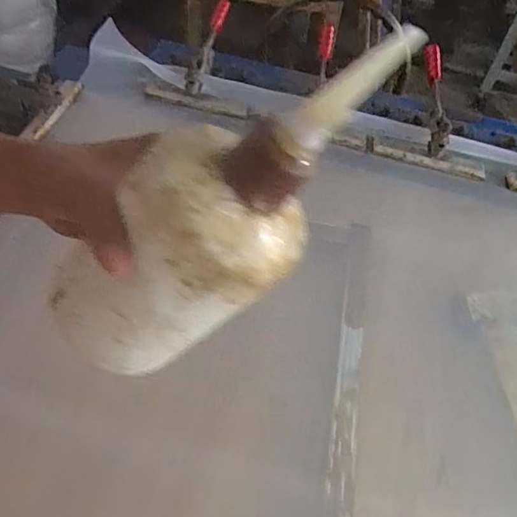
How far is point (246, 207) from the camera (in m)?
0.232
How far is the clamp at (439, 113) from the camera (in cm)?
72.5
